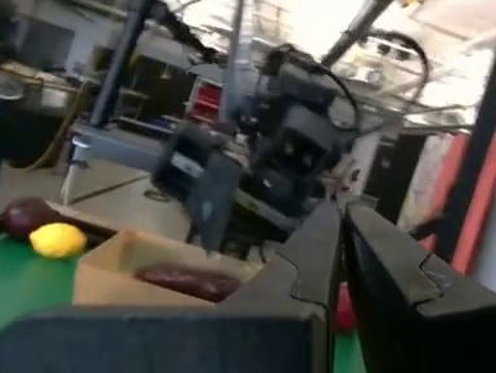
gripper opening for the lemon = 5.1 cm
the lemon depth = 61.1 cm
